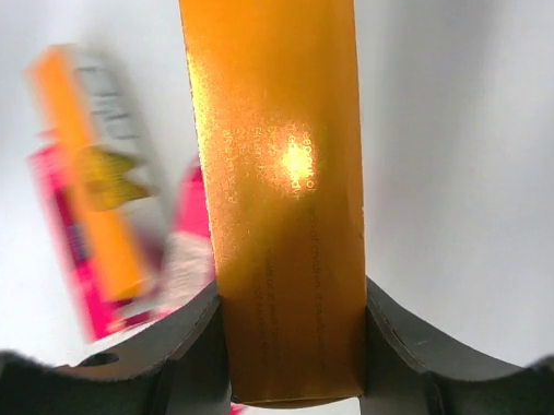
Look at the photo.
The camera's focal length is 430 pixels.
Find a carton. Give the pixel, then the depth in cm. 272,172, 10.3 centimeters
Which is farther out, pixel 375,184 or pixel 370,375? Pixel 375,184
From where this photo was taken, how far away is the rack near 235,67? Not in the image
